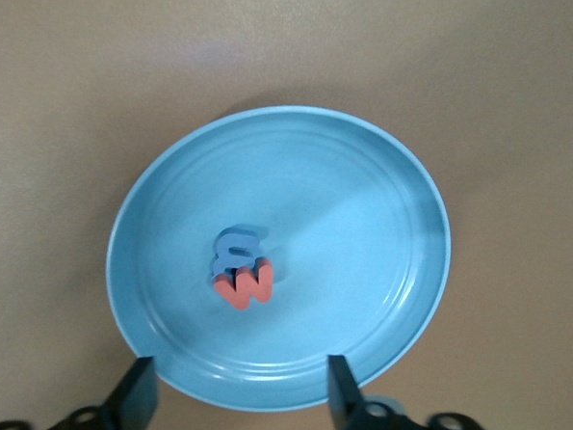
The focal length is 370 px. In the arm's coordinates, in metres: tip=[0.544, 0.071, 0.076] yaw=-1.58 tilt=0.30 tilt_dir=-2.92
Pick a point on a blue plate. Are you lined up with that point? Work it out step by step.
Blue plate: pixel (345, 211)
Spot straight below the gripper: (239, 291)
Gap right in the image: about 0.065 m
Gap up in the image: about 0.042 m
Image right, in the arm's axes = (cos(yaw), sin(yaw)) = (cos(-1.58), sin(-1.58)) = (-0.009, -1.000)
Image up, in the arm's axes = (-sin(yaw), cos(yaw)) = (1.000, -0.009)
Move = gap right * image right + gap up * image up = 0.065 * (-0.009, -1.000) + 0.042 * (1.000, -0.009) = (0.041, -0.065) m
New position = tip + move = (0.544, 0.071) + (0.041, -0.065) = (0.585, 0.006) m
Length of the move = sqrt(0.041^2 + (-0.065)^2) = 0.077 m
Lined up (within 0.02 m)? 0.077 >= 0.02, so no
